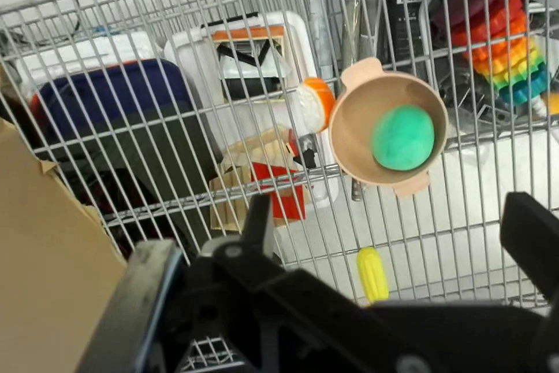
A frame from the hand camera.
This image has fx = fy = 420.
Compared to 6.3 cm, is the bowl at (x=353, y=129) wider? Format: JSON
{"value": true}
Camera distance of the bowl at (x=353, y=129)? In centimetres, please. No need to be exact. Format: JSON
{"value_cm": 45}
